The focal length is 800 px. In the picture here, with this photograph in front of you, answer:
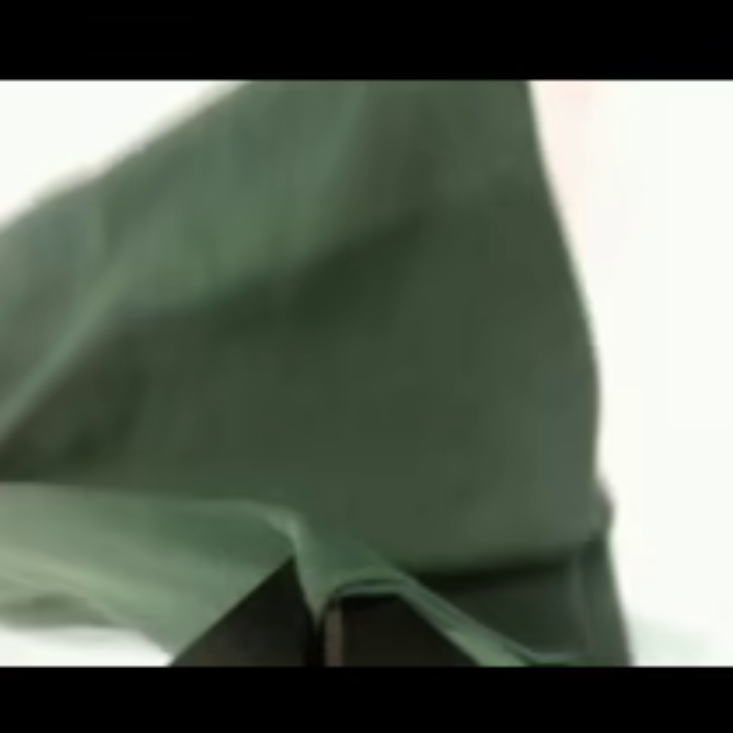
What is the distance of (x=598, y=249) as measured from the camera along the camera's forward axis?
0.204m

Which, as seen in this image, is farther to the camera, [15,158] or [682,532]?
[15,158]

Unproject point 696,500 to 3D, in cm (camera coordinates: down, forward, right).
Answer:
(3.5, 21.0, 8.4)

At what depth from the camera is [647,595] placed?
224 mm

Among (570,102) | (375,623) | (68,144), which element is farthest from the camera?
(68,144)

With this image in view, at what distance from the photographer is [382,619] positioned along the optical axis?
0.473 feet

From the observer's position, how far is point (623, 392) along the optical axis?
0.695 ft

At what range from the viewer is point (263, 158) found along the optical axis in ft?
0.778

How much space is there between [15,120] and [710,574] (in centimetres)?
28.9

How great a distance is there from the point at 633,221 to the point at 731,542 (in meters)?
0.085

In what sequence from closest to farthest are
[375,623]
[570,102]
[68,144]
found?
1. [375,623]
2. [570,102]
3. [68,144]

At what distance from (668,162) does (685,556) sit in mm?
101

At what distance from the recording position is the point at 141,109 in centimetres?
26.9

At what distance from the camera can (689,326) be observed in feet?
0.650

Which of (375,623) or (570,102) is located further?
(570,102)

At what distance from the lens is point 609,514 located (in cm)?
22.4

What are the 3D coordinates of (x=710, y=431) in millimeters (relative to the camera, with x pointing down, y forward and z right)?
(16, 203, 84)

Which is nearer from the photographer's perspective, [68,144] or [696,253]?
[696,253]

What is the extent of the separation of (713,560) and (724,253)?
0.079m

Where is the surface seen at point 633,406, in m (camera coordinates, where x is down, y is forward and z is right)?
(0.011, 0.211, 0.069)

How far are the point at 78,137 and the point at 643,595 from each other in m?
0.244

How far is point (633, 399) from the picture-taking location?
8.29 inches

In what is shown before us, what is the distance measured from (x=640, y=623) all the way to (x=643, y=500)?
3.8cm
